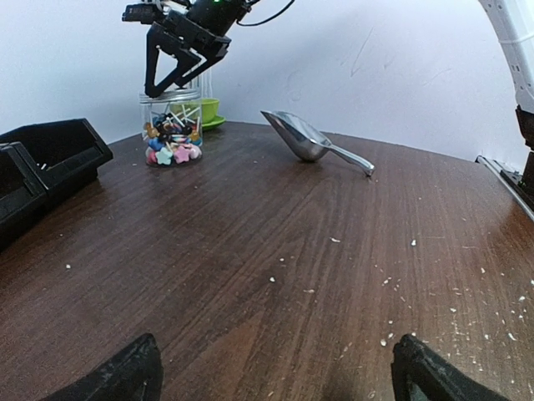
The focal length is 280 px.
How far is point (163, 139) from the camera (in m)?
0.337
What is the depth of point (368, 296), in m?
0.161
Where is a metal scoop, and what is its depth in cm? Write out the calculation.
Pixel: (309, 144)
Opposite edges: (305, 160), (322, 134)
Apparent size = √((322 - 305)² + (160 - 134)²) = 31 px
Actual size ≈ 4.3 cm
Distance from the camera = focal length × actual size / apparent size = 280 × 4.3 / 31 = 38.8 cm
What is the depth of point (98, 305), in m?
0.141
